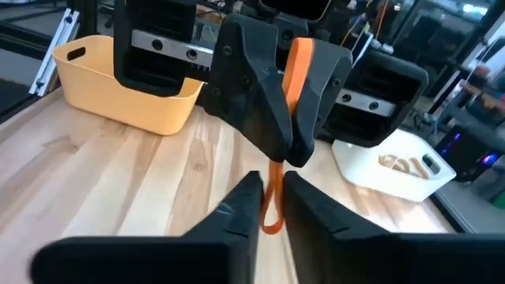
The white basket at <364, 172> is placed, relative to the yellow basket at <155, 113>, to the right in this shot.
Toward the yellow basket at <155, 113>, the white basket at <364, 172> must move in the image in this vertical direction: up.
